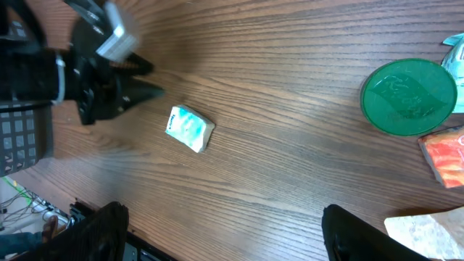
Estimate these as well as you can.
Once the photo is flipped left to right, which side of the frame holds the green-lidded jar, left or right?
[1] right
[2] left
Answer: [2] left
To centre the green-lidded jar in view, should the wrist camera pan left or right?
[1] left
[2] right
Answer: [2] right
